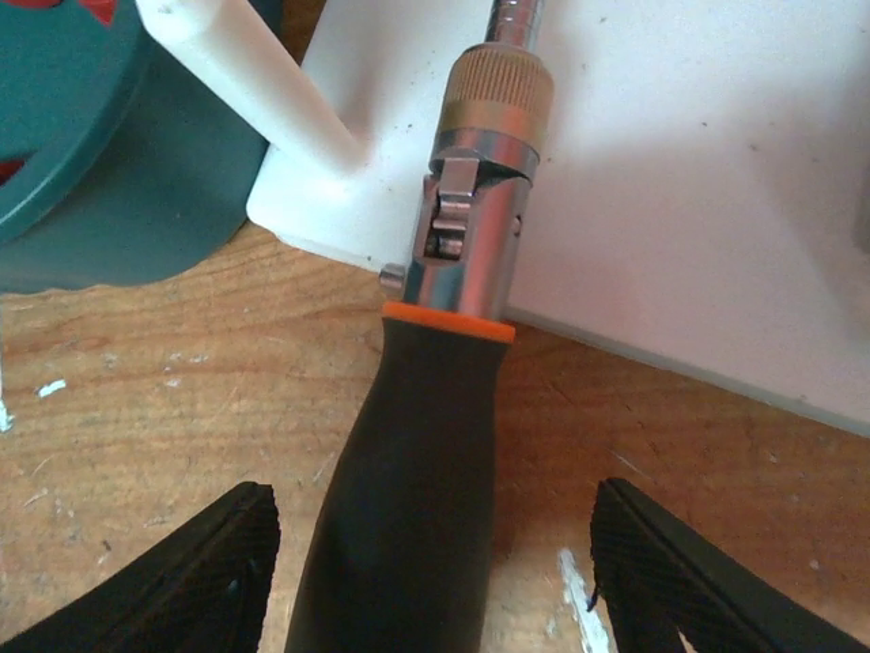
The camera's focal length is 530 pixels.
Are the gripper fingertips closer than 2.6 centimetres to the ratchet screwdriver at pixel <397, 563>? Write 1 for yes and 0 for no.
1

